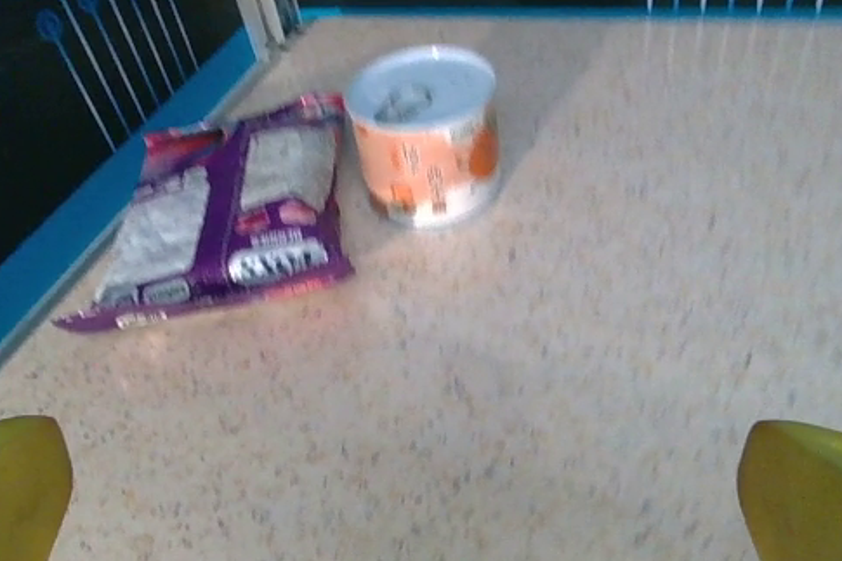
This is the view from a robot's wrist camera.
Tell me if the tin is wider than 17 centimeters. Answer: No
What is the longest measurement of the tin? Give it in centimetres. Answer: Around 9.6 centimeters long.
